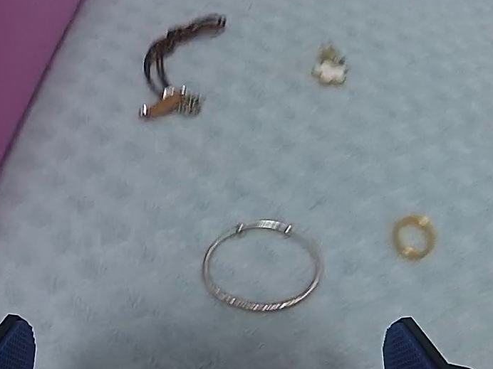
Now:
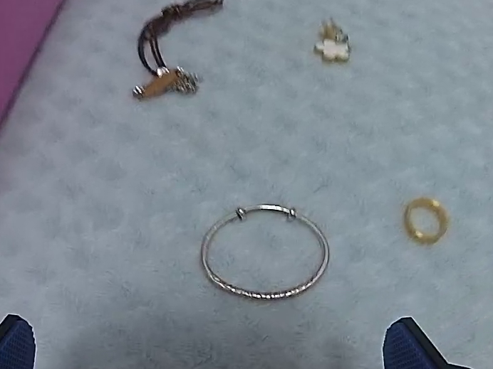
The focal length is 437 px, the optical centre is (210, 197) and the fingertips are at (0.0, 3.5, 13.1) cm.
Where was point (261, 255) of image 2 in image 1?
[259, 269]
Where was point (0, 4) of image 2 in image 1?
[12, 26]
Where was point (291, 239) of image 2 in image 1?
[287, 254]
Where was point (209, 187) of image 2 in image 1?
[211, 204]
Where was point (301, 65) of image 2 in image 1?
[299, 87]
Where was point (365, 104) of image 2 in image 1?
[360, 125]
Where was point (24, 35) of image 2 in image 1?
[34, 54]
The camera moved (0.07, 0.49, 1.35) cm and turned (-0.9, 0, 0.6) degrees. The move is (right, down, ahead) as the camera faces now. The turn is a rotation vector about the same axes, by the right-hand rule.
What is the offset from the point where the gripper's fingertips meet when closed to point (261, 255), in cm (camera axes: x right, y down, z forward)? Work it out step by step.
In image 1: (259, 269)
Lens distortion: small
Without the rotation = (259, 269) rotated by (0.9, 0, -0.6) degrees = (260, 261)
Parallax in y = 261 - 255 = 6 px, too small to triangulate
Depth ≈ 18.2 cm
Right of the camera = (x - centre x) · depth / focal length = (261 - 210) · 18.2 / 437 = 2.1 cm
Down from the camera = (y - centre y) · depth / focal length = (255 - 197) · 18.2 / 437 = 2.4 cm
From the fingertips = (right, down, depth) - fingertips = (2.1, 2.4, 18.2) - (0.0, 3.5, 13.1) = (2.1, -1.1, 5.1) cm
Between the fingers? no
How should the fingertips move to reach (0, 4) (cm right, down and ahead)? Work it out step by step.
In image 1: (12, 26)
Lens distortion: too large to triangulate
Depth ≈ 18.9 cm
Right of the camera ≈ -10.7 cm
Down from the camera ≈ -9.9 cm
From the fingertips = (right, down, depth) - fingertips = (-10.7, -9.9, 18.9) - (0.0, 3.5, 13.1) = (-10.7, -13.4, 5.8) cm
Between the fingers? no
